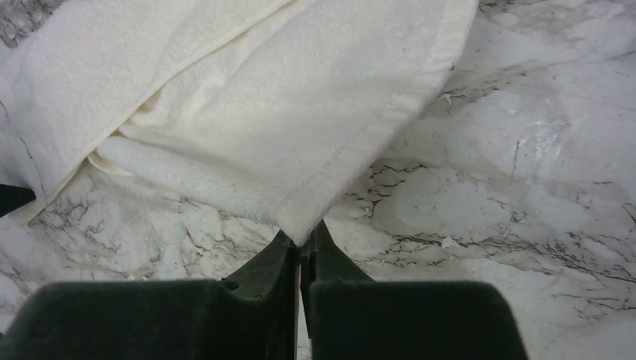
What's the range from the camera to pixel <195, 253>? Answer in mm.
Answer: 286
Give the 3D distance separating pixel <4, 189> and pixel <195, 253>. Answer in mm.
Answer: 224
Can you tell if pixel <613, 142> is more than 400 millimeters away from the camera? Yes or no?
Answer: No.
